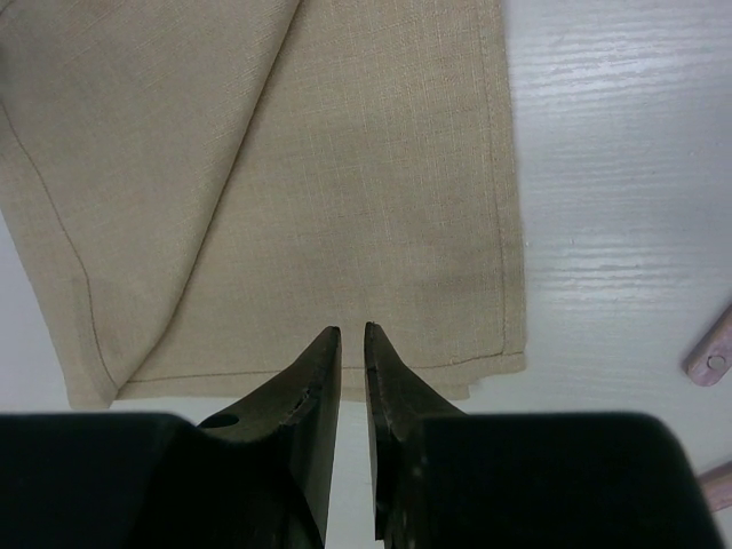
Comparing how far the surface at <38, 21> and the surface at <127, 349> are from the camera, the farther is the surface at <127, 349>.
The camera sees the surface at <685, 70> at a depth of 16.0 cm.
From where the picture was taken, the surface at <221, 352> is about 24.3 cm away.
The estimated depth of the surface at <110, 32> from the camera is 20.0 cm.
